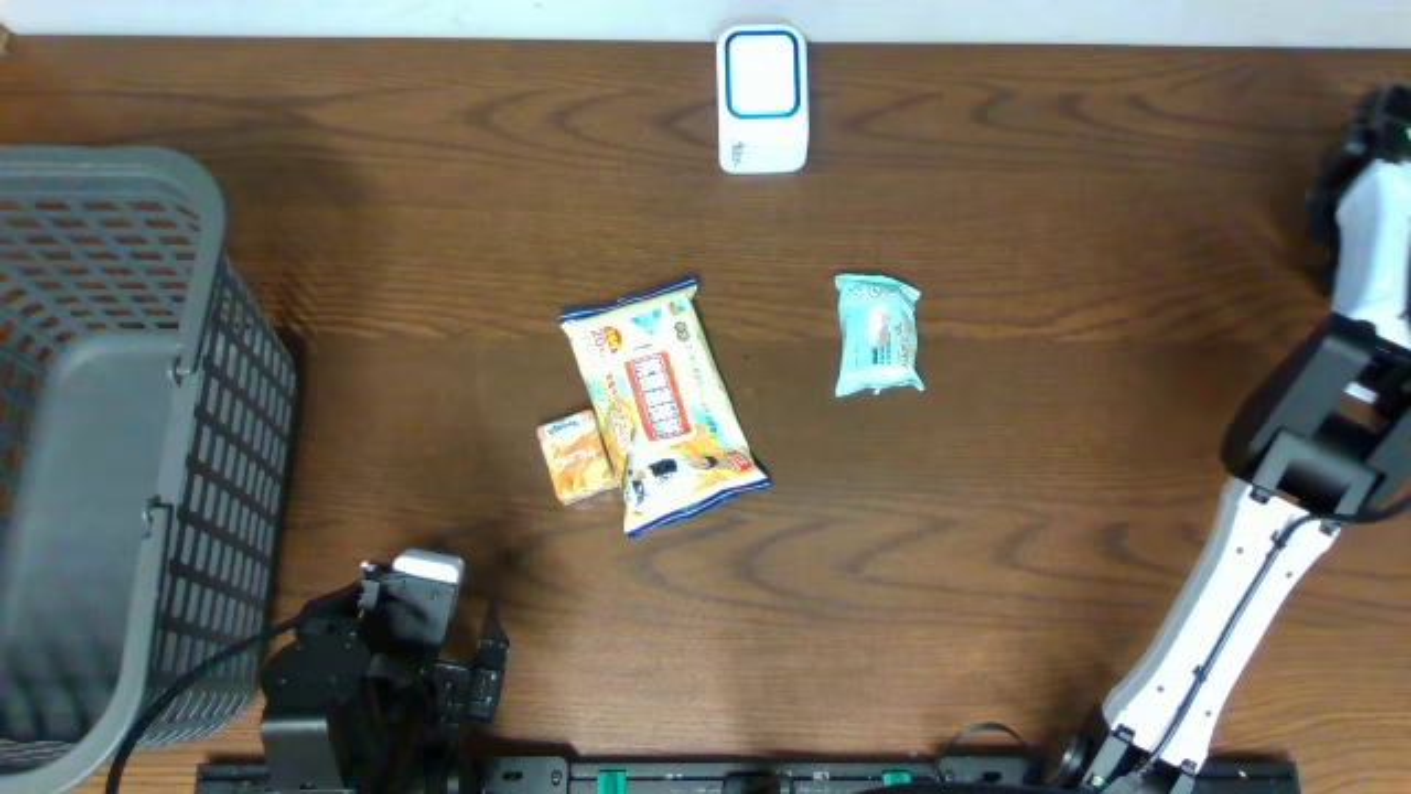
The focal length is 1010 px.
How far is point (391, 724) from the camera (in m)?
0.611
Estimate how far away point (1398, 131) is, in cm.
72.4
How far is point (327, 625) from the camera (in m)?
0.667
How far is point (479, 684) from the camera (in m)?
0.689
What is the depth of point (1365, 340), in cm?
61.3
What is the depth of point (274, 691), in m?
0.531
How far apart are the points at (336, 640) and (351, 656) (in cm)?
1.8
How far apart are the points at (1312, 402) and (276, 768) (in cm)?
64.4
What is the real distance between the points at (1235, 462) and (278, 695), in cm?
60.7
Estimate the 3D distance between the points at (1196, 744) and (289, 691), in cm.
57.5
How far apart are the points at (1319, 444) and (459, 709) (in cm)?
58.7
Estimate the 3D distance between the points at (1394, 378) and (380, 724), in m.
0.655
